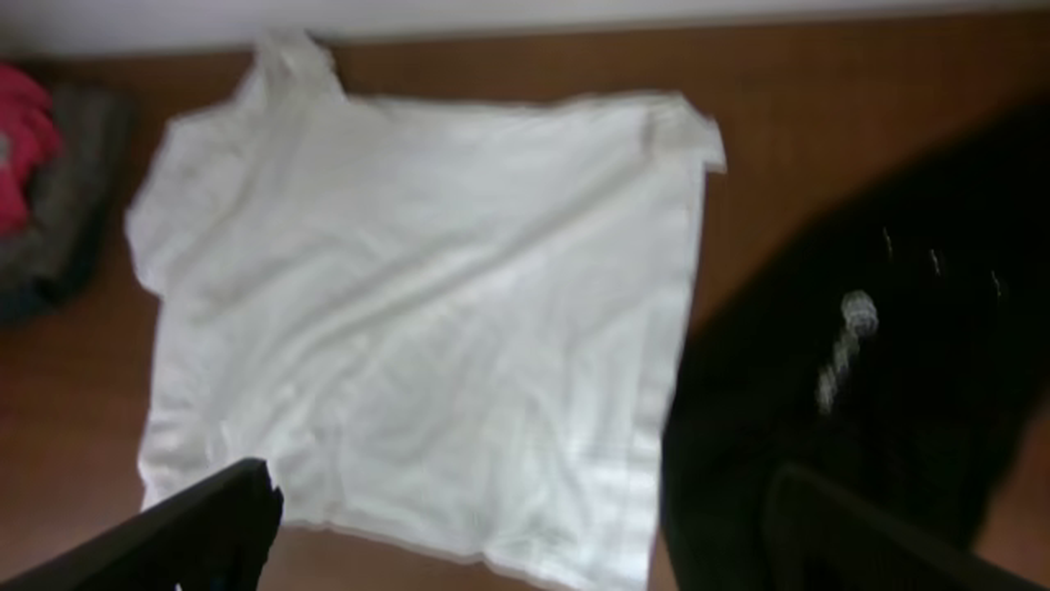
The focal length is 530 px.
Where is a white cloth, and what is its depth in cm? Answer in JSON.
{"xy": [417, 260], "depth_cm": 53.2}
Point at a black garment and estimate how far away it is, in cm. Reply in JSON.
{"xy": [935, 245], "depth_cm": 41.5}
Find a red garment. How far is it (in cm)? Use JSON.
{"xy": [30, 142], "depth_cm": 57.0}
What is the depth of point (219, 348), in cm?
56.2
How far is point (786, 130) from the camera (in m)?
0.48
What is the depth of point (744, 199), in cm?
47.6
